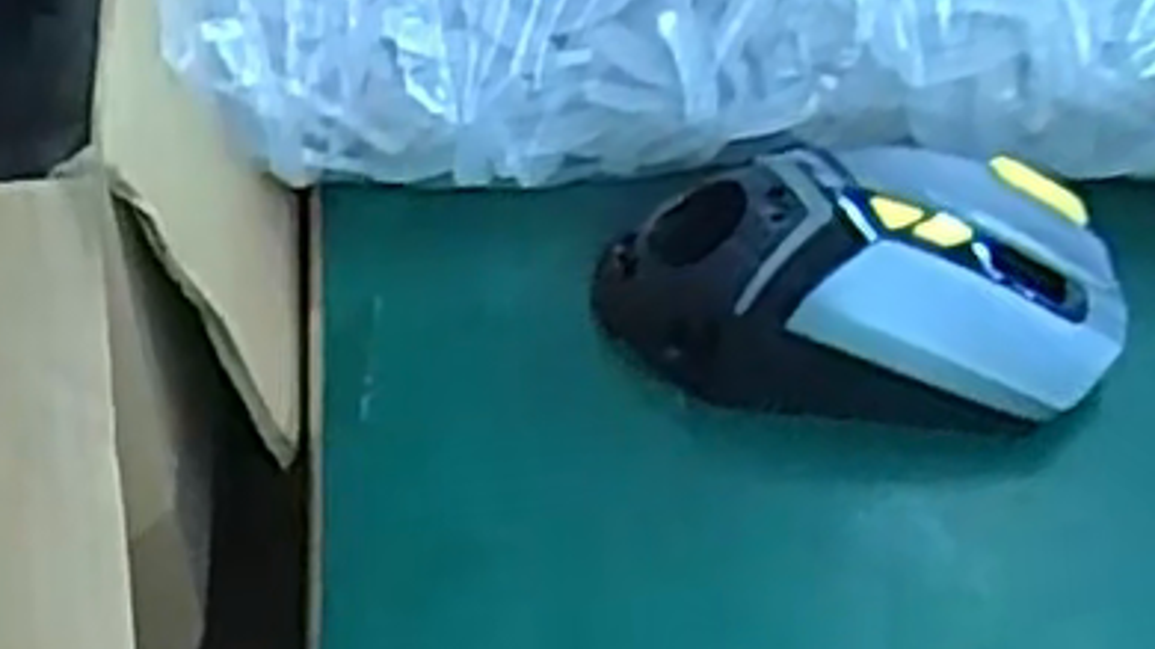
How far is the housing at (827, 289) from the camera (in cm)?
41.5
